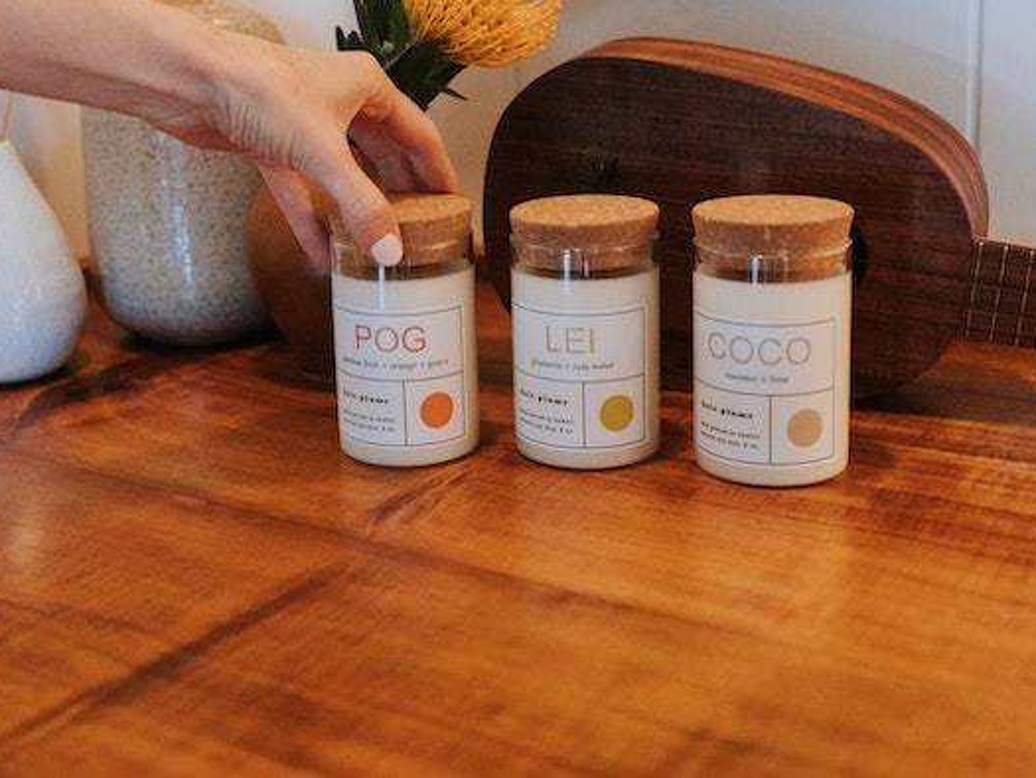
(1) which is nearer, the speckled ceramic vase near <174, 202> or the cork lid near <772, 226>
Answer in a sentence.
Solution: Looking at the speckled ceramic vase near <174, 202> and the cork lid near <772, 226>, the camera sits closer to the cork lid.
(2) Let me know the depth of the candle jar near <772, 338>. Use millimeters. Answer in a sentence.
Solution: Relative to the camera, the candle jar near <772, 338> sits at a depth of 1058 mm.
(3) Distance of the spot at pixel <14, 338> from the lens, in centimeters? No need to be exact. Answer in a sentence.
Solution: Along the camera's viewing axis, the spot at pixel <14, 338> is 128 cm out.
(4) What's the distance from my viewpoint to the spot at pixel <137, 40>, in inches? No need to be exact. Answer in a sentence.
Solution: The estimated depth of the spot at pixel <137, 40> from the camera is 42 in.
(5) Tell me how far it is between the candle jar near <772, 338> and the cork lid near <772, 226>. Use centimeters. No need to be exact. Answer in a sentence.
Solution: The distance from the candle jar near <772, 338> to the cork lid near <772, 226> is 5 cm.
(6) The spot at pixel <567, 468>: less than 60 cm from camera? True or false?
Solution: false
